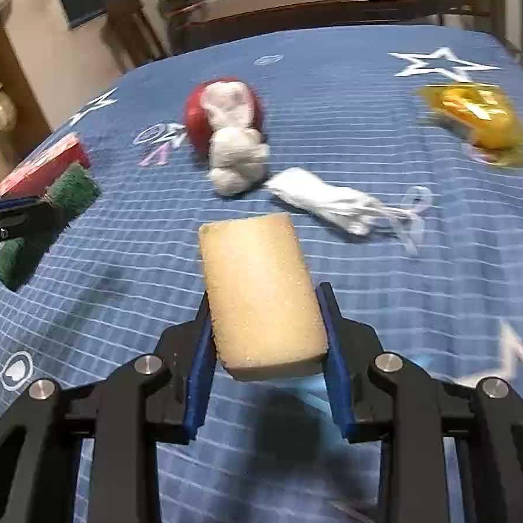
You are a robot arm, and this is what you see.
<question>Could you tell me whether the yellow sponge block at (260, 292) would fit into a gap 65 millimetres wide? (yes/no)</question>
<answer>yes</answer>
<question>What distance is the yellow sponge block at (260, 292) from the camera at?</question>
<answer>around 98 millimetres</answer>
